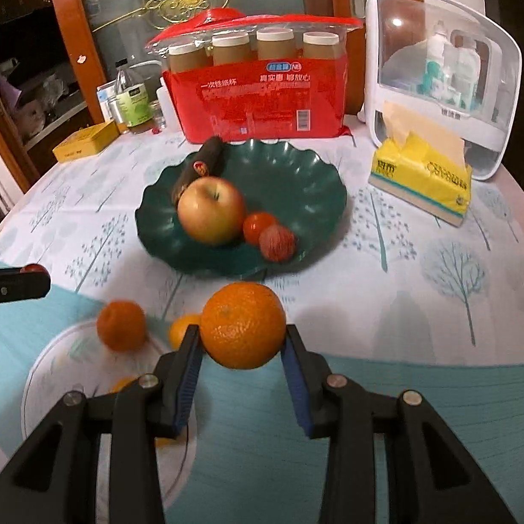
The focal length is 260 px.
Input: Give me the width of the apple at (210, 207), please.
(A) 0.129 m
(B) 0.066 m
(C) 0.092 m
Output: (B)
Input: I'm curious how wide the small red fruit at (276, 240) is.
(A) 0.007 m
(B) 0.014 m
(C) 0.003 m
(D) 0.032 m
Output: (D)
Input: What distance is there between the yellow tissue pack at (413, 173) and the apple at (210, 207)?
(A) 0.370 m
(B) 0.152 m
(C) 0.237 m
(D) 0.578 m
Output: (C)
